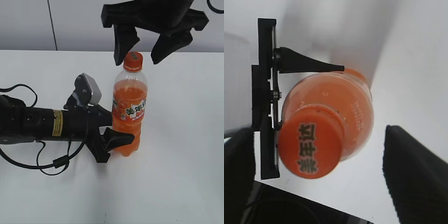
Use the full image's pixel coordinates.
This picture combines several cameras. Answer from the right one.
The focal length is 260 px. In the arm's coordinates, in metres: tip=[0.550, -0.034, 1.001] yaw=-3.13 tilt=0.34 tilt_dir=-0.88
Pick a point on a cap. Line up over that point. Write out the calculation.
Cap: pixel (310, 149)
Going straight down, the gripper lands at: (320, 147)
Gap right in the picture ≈ -0.002 m
Gap up in the picture ≈ 0.002 m
Picture right, in the arm's axes = (cos(yaw), sin(yaw)) = (cos(-3.13), sin(-3.13)) = (-1.000, -0.012)
Picture up, in the arm's axes = (-sin(yaw), cos(yaw)) = (0.012, -1.000)
Move = gap right * picture right + gap up * picture up = -0.002 * (-1.000, -0.012) + 0.002 * (0.012, -1.000) = (0.002, -0.002) m
Goal = tip + move = (0.550, -0.034) + (0.002, -0.002) = (0.552, -0.036) m
Distance to move = sqrt(0.002^2 + (-0.002)^2) = 0.003 m
Lined up before the move (within 0.02 m)? 0.003 < 0.02, so yes
